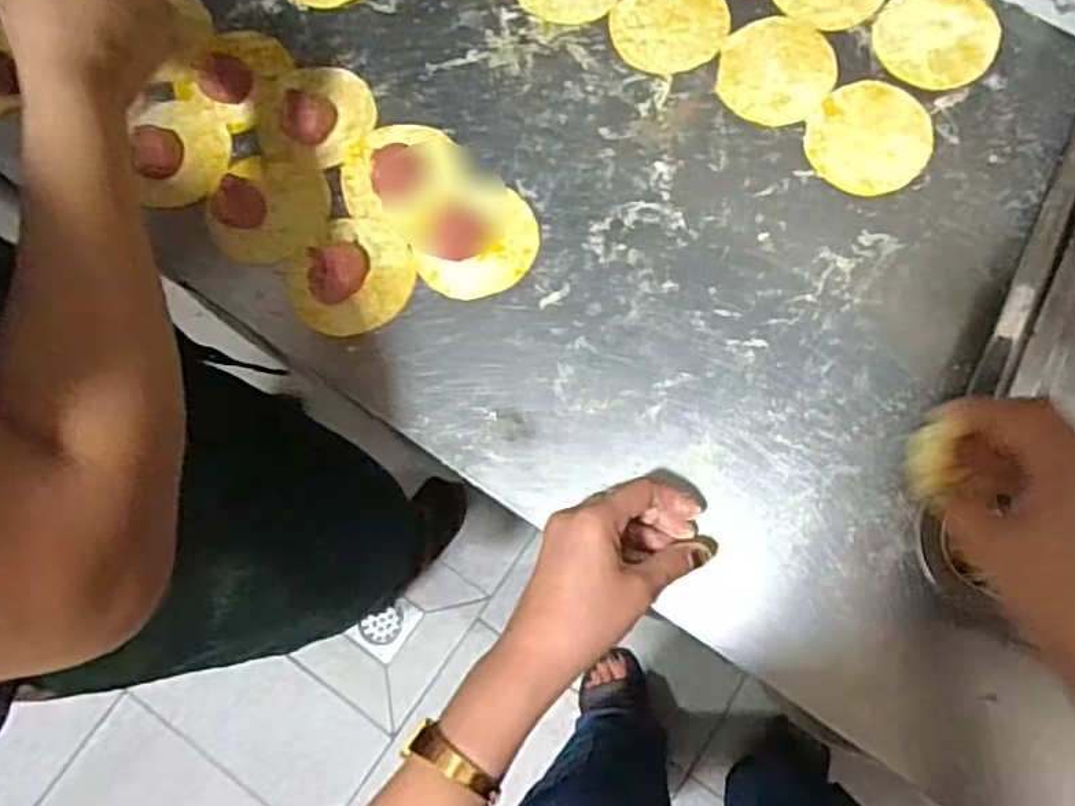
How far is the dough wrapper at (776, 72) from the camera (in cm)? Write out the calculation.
Endpoints: (716, 73), (838, 73)
Actual size ≈ 8.6 cm
Size in pixels = 838 − 716 = 122 px
Focal length ≈ 810 px
Distance = focal length × actual size ÷ size in pixels = 810 × 8.6 ÷ 122 = 57.1 cm
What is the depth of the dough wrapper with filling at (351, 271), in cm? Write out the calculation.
Endpoints: (285, 277), (417, 277)
Actual size ≈ 8.7 cm
Size in pixels = 417 − 285 = 132 px
Distance = focal length × actual size ÷ size in pixels = 810 × 8.7 ÷ 132 = 53.4 cm
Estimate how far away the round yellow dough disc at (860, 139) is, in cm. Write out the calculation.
Endpoints: (802, 139), (935, 139)
Actual size ≈ 9.1 cm
Size in pixels = 935 − 802 = 133 px
Distance = focal length × actual size ÷ size in pixels = 810 × 9.1 ÷ 133 = 55.4 cm
